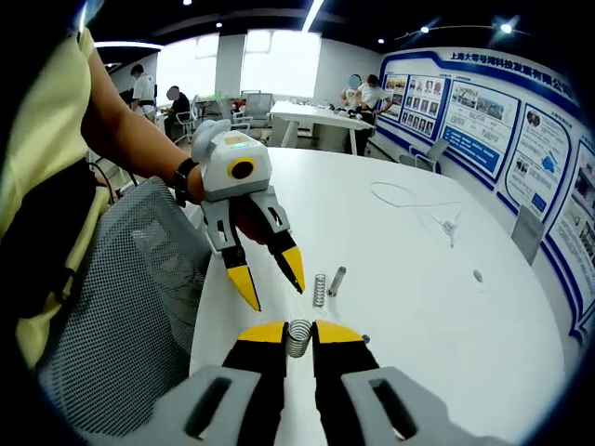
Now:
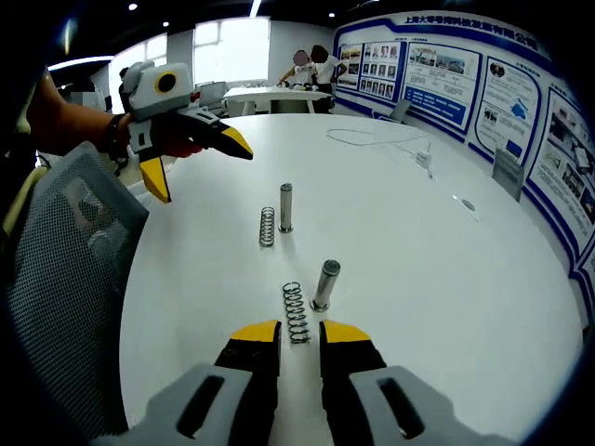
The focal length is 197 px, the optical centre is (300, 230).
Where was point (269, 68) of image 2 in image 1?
[315, 86]
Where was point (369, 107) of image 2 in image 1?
[408, 141]
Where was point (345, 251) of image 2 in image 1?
[371, 316]
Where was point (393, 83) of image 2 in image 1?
[434, 120]
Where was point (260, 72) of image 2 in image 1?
[307, 90]
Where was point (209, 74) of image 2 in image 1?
[257, 82]
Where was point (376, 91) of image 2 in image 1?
[416, 126]
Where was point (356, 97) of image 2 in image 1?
[396, 128]
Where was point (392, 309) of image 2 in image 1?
[393, 361]
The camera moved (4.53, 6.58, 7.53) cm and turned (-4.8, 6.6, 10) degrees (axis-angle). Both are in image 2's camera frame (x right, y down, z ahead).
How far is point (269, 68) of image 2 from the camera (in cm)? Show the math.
Match in image 1: (315, 86)
Lens distortion: too large to triangulate
Depth by eye ~ 317.1 cm
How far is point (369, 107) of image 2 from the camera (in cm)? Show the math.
Match in image 1: (408, 141)
Lens distortion: too large to triangulate
Depth by eye ~ 282.8 cm
